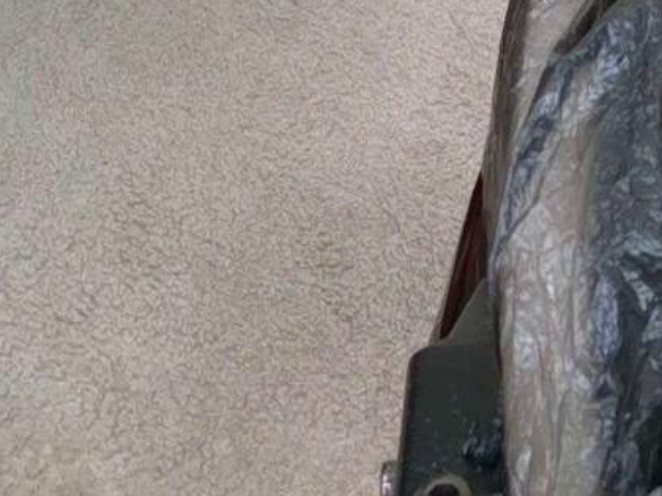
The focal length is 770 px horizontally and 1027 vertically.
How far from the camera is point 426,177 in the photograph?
0.450 m

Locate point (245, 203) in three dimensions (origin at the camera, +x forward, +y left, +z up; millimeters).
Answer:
(425, 44, 17)

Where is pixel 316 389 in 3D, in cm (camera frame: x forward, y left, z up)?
(37.7, 0.6, -5.1)

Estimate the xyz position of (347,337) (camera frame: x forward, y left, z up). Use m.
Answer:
(0.393, -0.010, -0.034)

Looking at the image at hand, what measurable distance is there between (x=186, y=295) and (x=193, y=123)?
0.085 metres

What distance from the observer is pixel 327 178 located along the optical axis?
17.32 inches

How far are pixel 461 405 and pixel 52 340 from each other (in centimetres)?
29.3

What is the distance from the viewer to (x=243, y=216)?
42.0 cm

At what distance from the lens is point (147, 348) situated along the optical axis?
0.379 m

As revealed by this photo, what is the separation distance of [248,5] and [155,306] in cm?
17.2

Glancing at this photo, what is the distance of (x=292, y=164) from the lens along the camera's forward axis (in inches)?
17.39

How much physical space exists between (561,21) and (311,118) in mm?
340

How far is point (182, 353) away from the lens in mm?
380

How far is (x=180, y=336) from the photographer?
0.384 meters

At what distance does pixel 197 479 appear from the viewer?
35.2 centimetres

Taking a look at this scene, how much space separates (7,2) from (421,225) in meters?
0.251

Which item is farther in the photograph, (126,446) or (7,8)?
(7,8)

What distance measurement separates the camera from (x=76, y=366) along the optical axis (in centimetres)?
37.2

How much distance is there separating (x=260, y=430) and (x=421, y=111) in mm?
188
